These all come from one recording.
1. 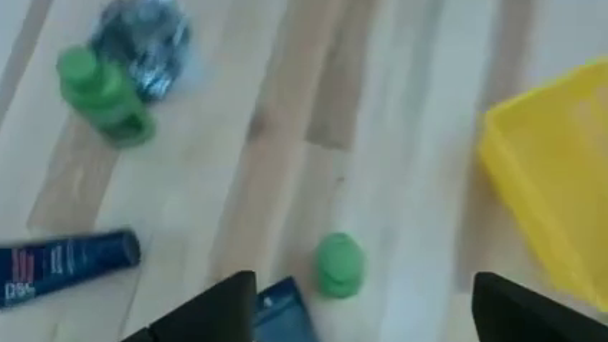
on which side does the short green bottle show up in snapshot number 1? left
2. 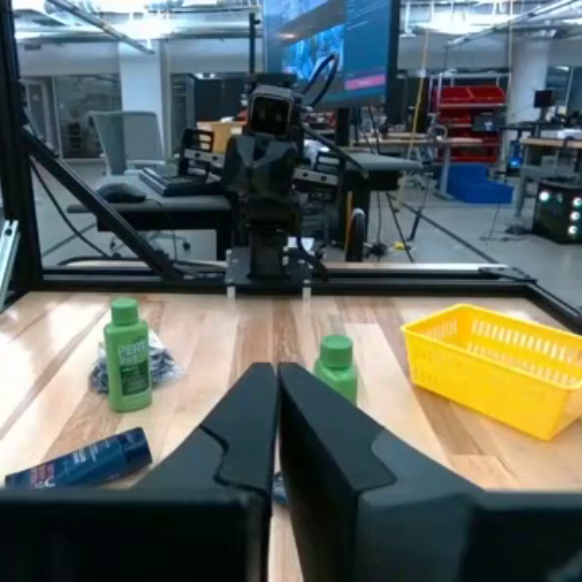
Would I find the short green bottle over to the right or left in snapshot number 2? left
